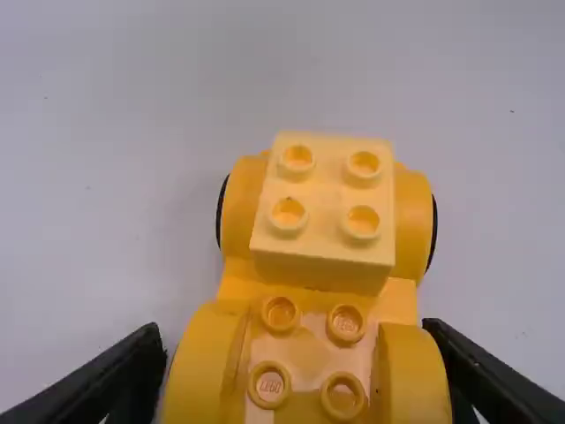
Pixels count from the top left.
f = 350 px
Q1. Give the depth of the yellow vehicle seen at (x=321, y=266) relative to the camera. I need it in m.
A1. 0.076

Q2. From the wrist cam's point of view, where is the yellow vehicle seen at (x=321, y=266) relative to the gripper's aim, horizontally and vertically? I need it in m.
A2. right 0.007, then up 0.029

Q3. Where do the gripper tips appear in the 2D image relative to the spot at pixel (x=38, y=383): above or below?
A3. above

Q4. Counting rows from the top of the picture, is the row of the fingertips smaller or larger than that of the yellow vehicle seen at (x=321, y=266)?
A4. larger

